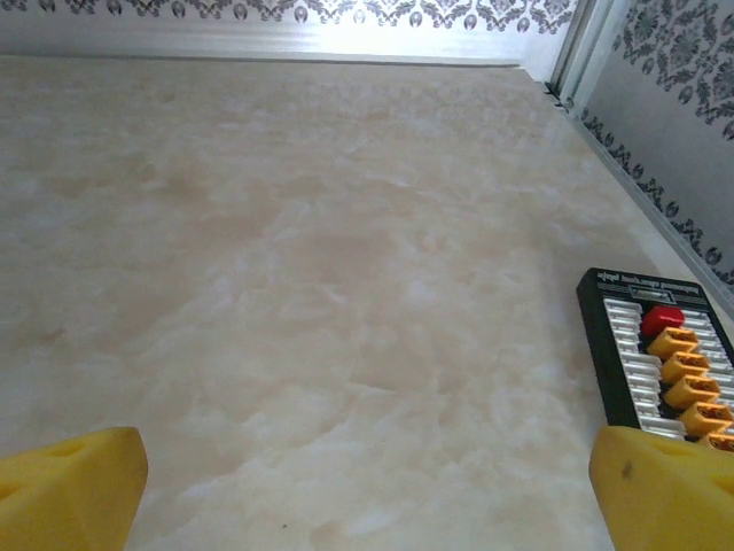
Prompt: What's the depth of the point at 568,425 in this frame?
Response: Approx. 8.4 inches

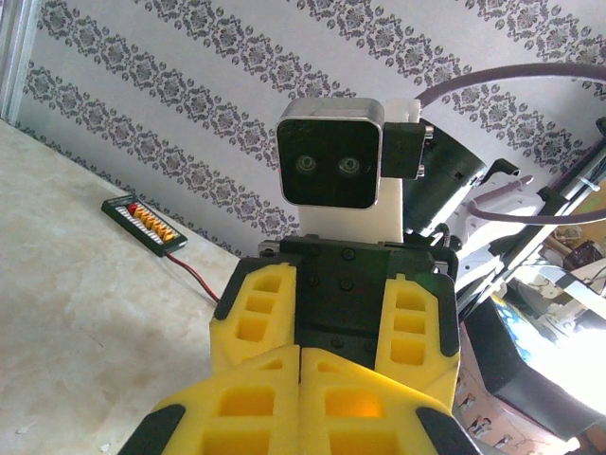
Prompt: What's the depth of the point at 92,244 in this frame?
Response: Approx. 22.2 inches

